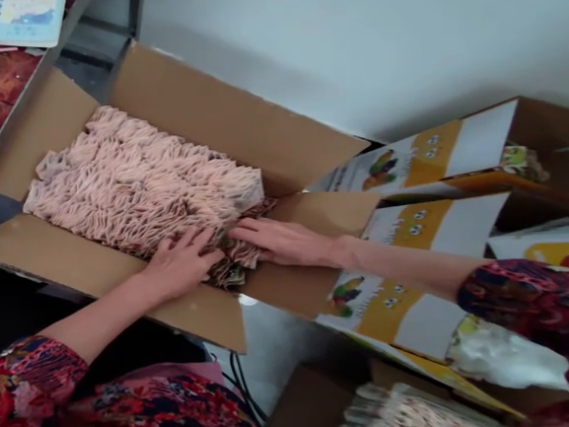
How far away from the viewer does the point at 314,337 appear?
121.3cm

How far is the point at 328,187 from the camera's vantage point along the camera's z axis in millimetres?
1284

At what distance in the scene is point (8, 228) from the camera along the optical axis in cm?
30.6

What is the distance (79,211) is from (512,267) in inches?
18.30

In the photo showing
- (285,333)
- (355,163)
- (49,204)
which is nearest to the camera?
(49,204)

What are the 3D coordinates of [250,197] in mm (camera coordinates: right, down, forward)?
(-59, -39, 578)

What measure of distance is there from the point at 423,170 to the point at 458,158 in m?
0.074

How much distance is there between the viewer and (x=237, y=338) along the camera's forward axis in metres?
0.412

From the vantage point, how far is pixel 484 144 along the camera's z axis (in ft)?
2.816

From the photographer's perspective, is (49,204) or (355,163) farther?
(355,163)

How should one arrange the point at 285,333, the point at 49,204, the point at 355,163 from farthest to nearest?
the point at 355,163
the point at 285,333
the point at 49,204

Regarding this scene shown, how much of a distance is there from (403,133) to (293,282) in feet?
2.989

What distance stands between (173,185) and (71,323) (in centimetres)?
32.5

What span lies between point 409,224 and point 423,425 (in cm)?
58.1

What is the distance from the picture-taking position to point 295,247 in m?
0.434

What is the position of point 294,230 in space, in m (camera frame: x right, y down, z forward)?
(0.010, 0.030, 0.453)

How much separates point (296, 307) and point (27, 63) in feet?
1.719

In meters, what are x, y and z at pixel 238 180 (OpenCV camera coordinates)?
(-0.073, -0.075, 0.535)

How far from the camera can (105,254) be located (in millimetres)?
380

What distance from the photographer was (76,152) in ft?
1.337

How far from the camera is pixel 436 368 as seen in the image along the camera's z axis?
0.771 metres
